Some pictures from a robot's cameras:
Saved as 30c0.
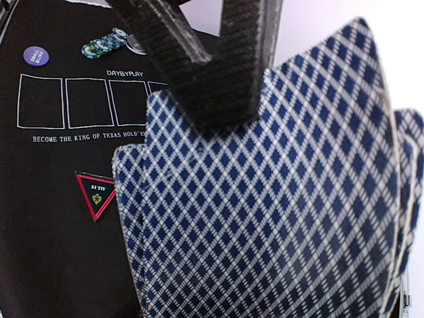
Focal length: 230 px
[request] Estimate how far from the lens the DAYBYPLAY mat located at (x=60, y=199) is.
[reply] The depth is 22 cm.
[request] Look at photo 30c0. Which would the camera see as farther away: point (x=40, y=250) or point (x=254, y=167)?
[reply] The farther one is point (x=40, y=250).
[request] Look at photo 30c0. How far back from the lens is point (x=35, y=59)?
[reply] It's roughly 26 cm from the lens.
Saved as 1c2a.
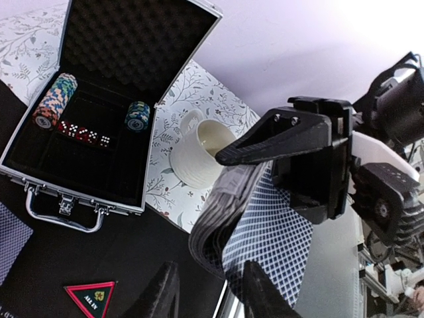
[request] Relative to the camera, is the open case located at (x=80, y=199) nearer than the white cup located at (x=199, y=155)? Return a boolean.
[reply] true
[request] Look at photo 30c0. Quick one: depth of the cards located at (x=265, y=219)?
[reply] It's 5 cm away.
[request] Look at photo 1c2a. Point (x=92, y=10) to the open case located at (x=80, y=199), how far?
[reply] Just about 26 cm.
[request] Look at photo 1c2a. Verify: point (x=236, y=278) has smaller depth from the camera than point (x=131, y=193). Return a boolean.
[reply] true
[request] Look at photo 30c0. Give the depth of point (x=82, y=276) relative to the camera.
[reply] Depth: 20 cm.
